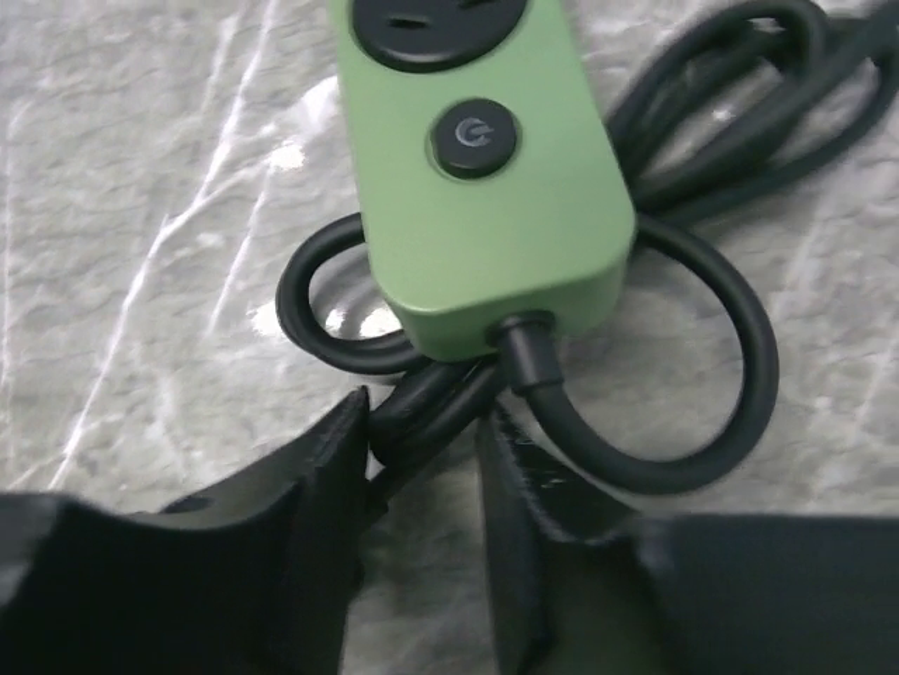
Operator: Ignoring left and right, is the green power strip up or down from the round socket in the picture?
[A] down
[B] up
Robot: A
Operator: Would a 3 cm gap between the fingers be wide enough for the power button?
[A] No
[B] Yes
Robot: B
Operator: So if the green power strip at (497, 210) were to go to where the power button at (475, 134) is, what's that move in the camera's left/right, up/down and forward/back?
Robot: 0.4 cm left, 1.5 cm up and 0.1 cm forward
